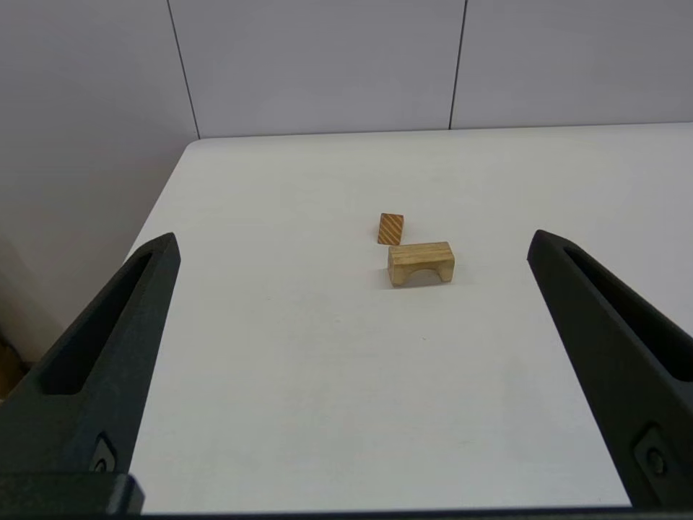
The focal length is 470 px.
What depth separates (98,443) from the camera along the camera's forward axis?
0.233 ft

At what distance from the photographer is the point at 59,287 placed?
3.214 feet

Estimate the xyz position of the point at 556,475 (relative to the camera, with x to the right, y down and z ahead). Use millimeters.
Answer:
(145, 149, 324)

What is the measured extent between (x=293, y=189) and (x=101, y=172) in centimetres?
40.2

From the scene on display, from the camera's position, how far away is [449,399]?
37.0 centimetres

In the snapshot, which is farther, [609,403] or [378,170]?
[378,170]

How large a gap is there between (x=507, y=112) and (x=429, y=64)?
0.150 m

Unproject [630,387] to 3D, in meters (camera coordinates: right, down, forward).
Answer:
(0.051, 0.023, 0.085)

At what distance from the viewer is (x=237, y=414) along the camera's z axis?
359 millimetres

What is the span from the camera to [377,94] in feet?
2.327

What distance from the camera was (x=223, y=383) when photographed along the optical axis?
1.248 ft

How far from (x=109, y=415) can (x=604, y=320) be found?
0.094 m

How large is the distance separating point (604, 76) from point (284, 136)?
48.7 centimetres

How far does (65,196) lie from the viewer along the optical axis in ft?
2.687

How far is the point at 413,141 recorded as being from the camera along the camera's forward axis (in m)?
0.709

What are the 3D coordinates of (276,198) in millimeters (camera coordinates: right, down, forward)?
(-90, -78, 592)

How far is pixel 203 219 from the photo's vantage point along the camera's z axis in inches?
22.03

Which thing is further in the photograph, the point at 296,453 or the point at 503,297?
the point at 503,297

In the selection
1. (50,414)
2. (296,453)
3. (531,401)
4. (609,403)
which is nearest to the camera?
(50,414)

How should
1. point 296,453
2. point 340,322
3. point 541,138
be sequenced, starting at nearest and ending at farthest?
point 296,453
point 340,322
point 541,138

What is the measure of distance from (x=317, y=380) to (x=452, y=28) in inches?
20.94

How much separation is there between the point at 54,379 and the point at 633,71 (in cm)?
83.9

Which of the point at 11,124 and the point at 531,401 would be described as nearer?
the point at 531,401
